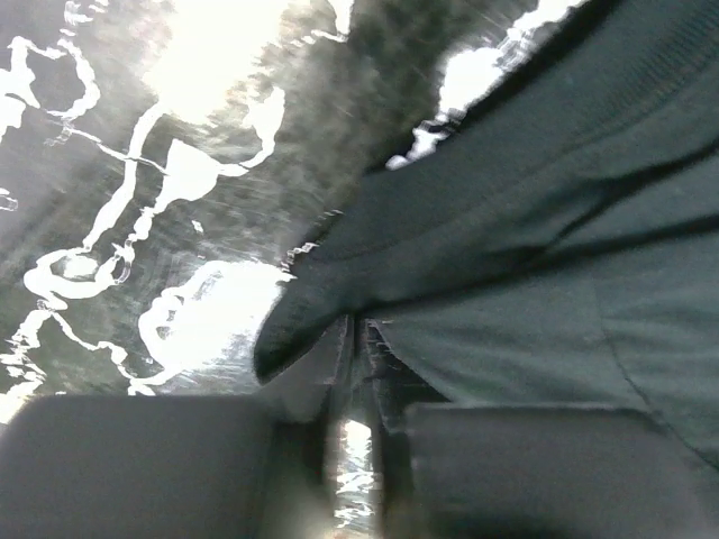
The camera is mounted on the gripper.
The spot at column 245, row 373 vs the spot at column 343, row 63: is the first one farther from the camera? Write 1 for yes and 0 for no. 1
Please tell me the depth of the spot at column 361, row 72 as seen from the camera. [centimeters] Roughly 10.6 cm.
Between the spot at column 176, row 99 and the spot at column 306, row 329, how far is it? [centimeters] That's roughly 8.6 cm.
